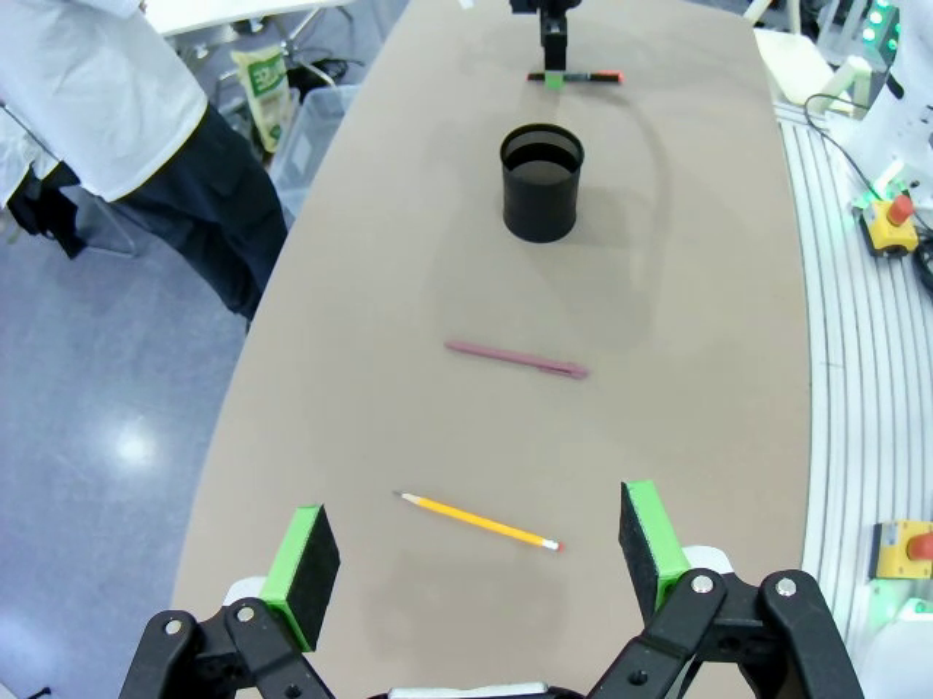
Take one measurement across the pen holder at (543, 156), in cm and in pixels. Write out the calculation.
Physical span ≈ 7.1 cm
Opposite edges: (505, 183), (578, 183)
Span in the image = 578 - 505 = 73 px
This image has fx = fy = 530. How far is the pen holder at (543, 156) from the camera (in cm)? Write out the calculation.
Depth = focal length * physical span / span in the image = 530 * 7.1 / 73 = 51.5 cm
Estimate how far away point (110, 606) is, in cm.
133.1
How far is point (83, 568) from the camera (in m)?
1.382
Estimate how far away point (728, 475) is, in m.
0.452
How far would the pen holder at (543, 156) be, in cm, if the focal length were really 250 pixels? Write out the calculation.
Depth = focal length * physical span / span in the image = 250 * 7.1 / 73 = 24.3 cm
